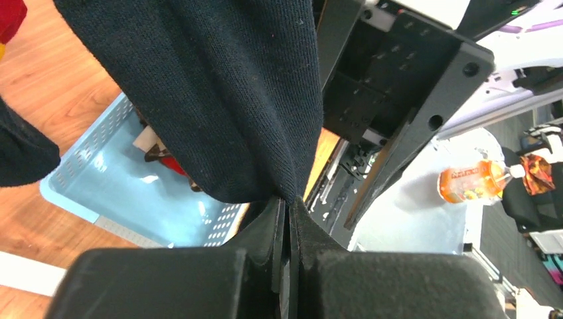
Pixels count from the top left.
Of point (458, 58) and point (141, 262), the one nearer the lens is point (141, 262).
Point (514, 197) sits 1943 mm from the camera.
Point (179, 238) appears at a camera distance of 419 mm.
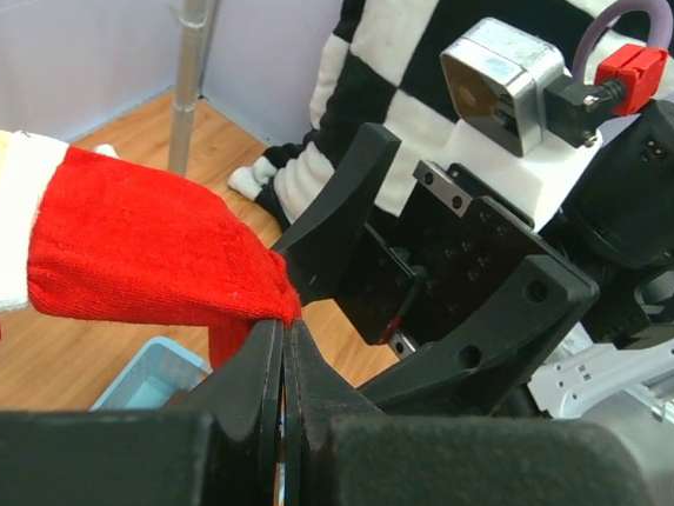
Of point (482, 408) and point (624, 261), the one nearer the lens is point (482, 408).
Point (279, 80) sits 900 mm from the camera.
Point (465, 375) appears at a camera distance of 187 mm.
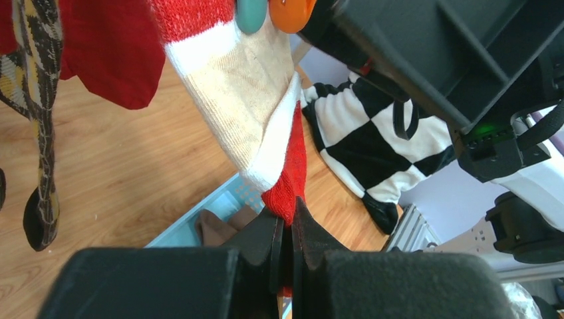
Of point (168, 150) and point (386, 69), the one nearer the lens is point (386, 69).
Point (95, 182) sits 430 mm from the camera.
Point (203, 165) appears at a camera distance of 549 mm.
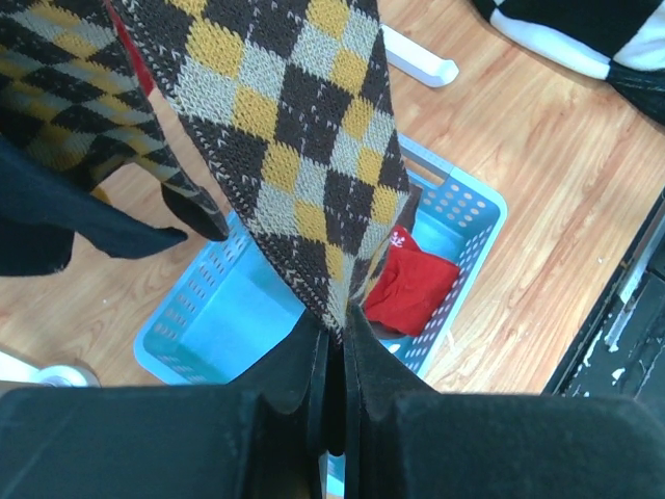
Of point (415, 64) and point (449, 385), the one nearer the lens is point (449, 385).
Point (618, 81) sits 560 mm from the camera.
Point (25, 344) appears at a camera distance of 418 mm.
